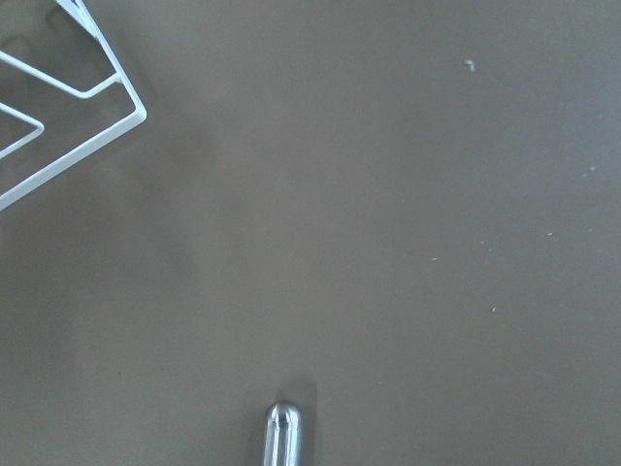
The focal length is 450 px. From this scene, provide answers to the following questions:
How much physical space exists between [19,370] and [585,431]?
0.364 meters

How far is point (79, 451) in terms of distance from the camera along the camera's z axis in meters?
0.288

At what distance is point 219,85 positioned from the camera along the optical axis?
293 mm

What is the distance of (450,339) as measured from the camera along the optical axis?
0.287 metres

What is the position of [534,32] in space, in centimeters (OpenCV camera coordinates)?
(14.4, -13.1, 28.9)

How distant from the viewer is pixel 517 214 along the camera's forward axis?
288 mm

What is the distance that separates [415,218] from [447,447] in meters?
0.146

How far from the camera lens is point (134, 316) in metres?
0.290

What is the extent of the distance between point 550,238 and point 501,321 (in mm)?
62

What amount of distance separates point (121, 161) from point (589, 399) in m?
0.336

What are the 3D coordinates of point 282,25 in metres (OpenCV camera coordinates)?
(-0.018, -0.136, 0.293)

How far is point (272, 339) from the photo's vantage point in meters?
0.288

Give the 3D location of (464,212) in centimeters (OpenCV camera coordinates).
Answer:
(9.8, -1.5, 28.8)

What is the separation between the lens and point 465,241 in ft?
0.945

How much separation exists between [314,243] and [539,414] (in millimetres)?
179

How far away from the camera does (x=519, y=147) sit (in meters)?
0.288

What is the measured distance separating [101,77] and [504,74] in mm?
261

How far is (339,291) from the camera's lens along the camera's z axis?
289mm
